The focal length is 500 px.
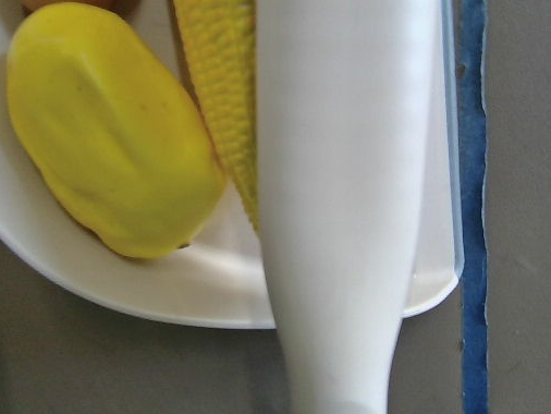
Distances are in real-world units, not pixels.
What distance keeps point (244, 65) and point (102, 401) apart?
20.4cm

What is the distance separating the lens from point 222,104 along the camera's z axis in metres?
0.123

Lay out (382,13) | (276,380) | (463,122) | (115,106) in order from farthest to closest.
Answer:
1. (276,380)
2. (463,122)
3. (115,106)
4. (382,13)

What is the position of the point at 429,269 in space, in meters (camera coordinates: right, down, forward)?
(0.063, 0.025, 0.203)

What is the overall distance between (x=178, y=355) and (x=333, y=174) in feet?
0.555

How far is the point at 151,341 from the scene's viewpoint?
0.790ft

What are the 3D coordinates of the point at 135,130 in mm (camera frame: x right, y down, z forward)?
(-45, -25, 163)

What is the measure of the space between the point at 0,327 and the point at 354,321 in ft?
0.742

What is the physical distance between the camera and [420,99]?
4.09 inches

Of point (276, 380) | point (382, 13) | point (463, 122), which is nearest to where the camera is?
point (382, 13)

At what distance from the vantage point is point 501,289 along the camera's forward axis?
201 millimetres

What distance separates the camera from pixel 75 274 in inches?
6.78

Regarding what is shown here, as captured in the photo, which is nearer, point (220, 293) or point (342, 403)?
point (342, 403)

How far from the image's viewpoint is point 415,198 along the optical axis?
106 millimetres

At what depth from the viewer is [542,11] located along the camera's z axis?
0.603 ft

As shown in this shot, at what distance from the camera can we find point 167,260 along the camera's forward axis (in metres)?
0.206

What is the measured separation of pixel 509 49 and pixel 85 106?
0.498 ft

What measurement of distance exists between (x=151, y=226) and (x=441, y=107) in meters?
0.118

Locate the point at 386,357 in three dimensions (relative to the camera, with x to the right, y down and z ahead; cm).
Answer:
(2.3, 3.1, 10.3)

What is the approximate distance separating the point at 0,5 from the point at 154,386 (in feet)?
0.574

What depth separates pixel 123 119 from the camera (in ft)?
0.532

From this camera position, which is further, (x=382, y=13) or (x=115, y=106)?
(x=115, y=106)
